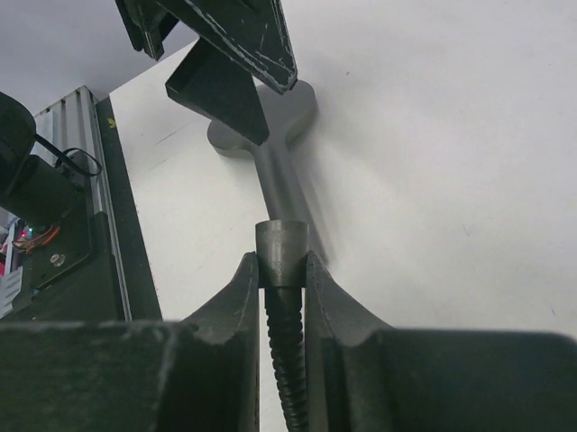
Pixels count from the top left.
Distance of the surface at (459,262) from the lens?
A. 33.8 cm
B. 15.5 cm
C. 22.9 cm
C. 22.9 cm
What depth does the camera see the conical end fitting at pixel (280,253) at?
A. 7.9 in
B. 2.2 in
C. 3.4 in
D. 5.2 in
D. 5.2 in
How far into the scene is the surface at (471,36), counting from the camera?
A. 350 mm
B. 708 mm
A. 350 mm
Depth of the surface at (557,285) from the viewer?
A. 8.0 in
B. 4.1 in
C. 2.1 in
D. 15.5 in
A. 8.0 in
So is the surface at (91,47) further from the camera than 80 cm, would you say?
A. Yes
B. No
B. No
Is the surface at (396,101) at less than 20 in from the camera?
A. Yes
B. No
A. Yes
